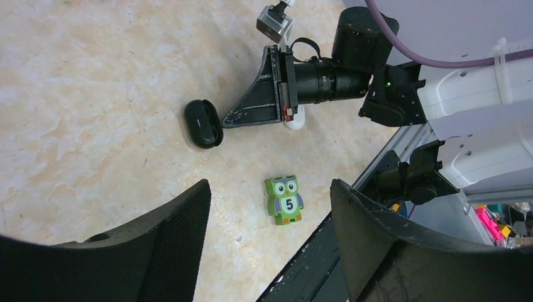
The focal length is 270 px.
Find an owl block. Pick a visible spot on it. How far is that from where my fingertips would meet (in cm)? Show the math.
Where the fingertips would meet: at (270, 186), depth ≈ 14.9 cm
Owl block: at (285, 201), depth ≈ 40.2 cm
Forward = object depth - fingertip depth = 40.2 - 14.9 = 25.3 cm
Right of the fingertips ≈ 2.2 cm
Down from the fingertips ≈ 5.5 cm
Straight-line distance = √(forward² + right² + down²) = √(25.3² + 2.2² + 5.5²) = 26.0 cm
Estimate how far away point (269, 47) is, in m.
0.35
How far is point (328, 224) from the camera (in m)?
0.46
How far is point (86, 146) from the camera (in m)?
0.30
